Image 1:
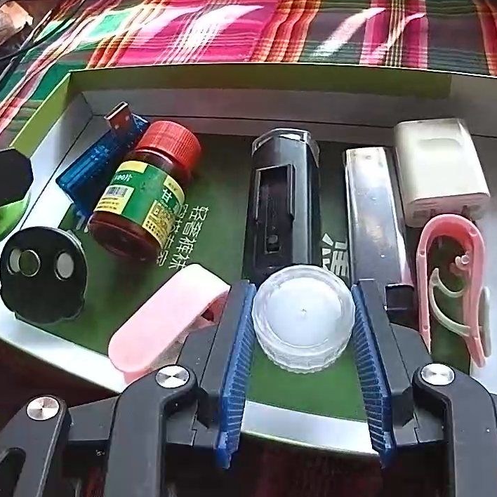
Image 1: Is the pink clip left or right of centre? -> right
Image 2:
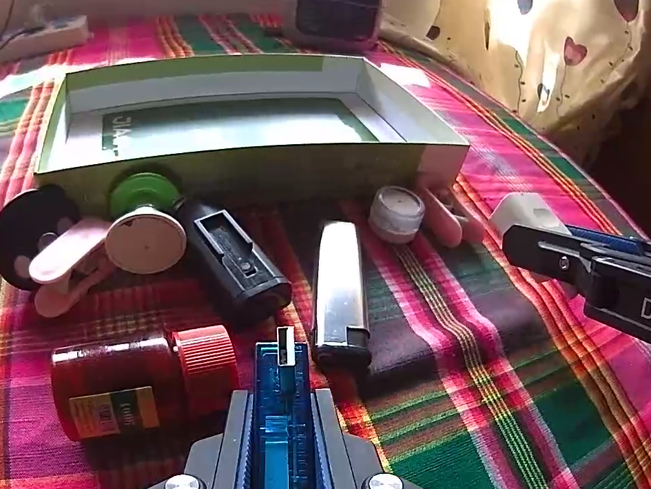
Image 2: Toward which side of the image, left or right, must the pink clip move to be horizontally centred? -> right
